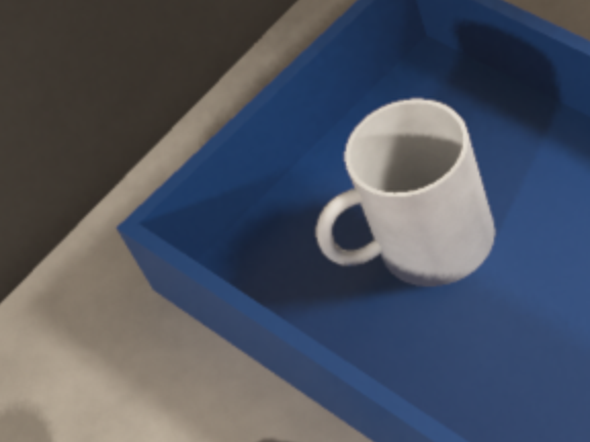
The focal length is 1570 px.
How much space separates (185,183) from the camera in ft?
3.59

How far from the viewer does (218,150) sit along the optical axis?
1.10 meters

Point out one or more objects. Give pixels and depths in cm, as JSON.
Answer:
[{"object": "mug", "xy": [418, 222], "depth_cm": 101.4}]

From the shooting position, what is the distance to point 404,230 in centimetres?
102.3

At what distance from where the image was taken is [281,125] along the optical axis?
1.14 m

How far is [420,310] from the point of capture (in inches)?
41.81

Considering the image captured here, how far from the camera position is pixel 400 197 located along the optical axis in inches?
39.18

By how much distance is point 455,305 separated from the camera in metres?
1.06
